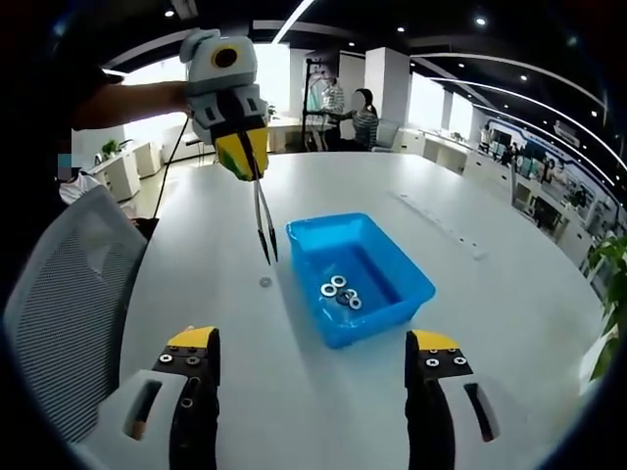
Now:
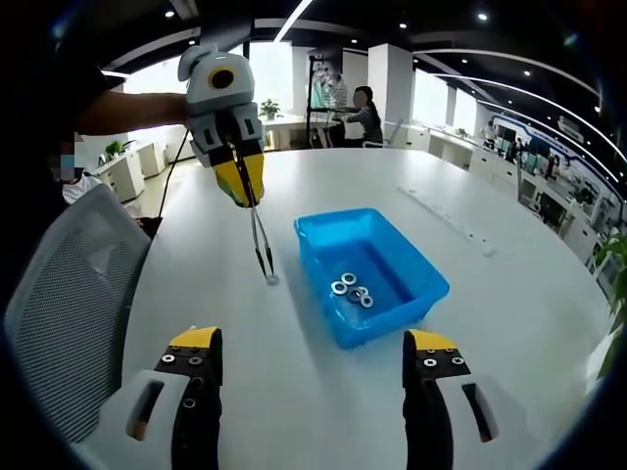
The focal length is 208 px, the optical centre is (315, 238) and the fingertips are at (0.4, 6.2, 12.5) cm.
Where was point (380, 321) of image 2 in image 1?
[368, 322]
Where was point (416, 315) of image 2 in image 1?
[404, 316]
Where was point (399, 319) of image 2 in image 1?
[386, 320]
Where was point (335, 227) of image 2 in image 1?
[326, 231]
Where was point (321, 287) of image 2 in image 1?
[312, 289]
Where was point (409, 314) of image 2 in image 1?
[397, 315]
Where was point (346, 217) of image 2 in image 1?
[337, 222]
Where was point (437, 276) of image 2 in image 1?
[423, 279]
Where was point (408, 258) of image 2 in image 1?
[396, 262]
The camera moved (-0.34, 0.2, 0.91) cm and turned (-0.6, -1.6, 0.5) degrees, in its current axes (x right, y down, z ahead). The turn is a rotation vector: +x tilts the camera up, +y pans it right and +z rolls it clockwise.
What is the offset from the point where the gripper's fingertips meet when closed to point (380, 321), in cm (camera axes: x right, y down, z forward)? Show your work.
In image 1: (368, 322)
Lens distortion: small
Without the rotation = (368, 322) rotated by (0.6, 1.6, -0.5) degrees = (375, 320)
Parallax in x = 375 - 380 = -5 px, too small to triangulate
Estimated depth ≈ 14.9 cm
Right of the camera ≈ 5.1 cm
Down from the camera ≈ 6.5 cm
From the fingertips = (right, down, depth) - fingertips = (5.1, 6.5, 14.9) - (0.4, 6.2, 12.5) = (4.7, 0.3, 2.4) cm
Between the fingers? no
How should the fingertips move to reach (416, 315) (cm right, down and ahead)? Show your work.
In image 1: (404, 316)
Lens distortion: too large to triangulate
Estimated depth ≈ 18.1 cm
Right of the camera ≈ 10.2 cm
Down from the camera ≈ 7.7 cm
From the fingertips = (right, down, depth) - fingertips = (10.2, 7.7, 18.1) - (0.4, 6.2, 12.5) = (9.8, 1.5, 5.6) cm
Between the fingers? no
